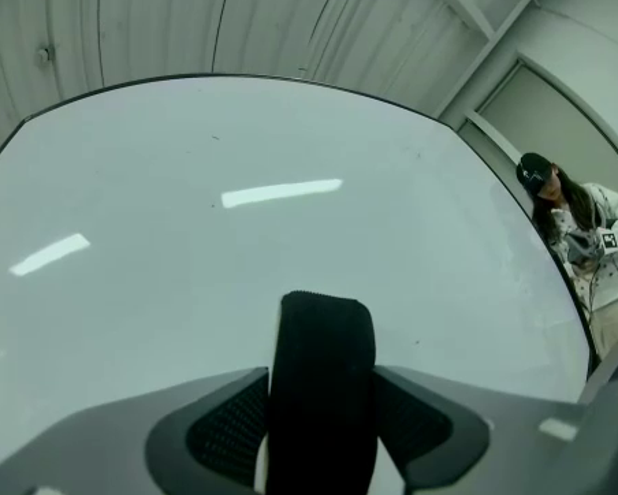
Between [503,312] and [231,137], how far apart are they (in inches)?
14.25

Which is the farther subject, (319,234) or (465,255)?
(465,255)

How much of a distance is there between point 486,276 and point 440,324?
11.8cm

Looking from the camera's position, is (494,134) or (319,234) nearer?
(319,234)

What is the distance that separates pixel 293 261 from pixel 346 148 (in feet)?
0.598

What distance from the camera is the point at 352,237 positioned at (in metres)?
0.169

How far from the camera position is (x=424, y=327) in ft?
0.458

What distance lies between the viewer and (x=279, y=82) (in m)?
0.327

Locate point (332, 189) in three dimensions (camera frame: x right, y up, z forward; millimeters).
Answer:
(23, 56, 196)

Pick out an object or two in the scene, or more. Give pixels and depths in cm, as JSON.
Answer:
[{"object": "whiteboard", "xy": [229, 250], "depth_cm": 13.4}, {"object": "eraser", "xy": [321, 398], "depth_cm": 7.9}]

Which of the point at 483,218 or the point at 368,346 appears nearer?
the point at 368,346

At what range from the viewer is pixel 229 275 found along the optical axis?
0.125 meters

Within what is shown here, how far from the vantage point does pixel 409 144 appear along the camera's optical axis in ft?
1.072

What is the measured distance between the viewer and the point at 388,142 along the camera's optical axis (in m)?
0.299

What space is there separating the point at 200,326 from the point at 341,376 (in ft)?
0.266

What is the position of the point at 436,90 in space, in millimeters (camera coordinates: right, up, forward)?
(1138, 1489, 1488)

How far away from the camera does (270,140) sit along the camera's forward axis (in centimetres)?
21.6

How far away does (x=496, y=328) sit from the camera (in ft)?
0.518
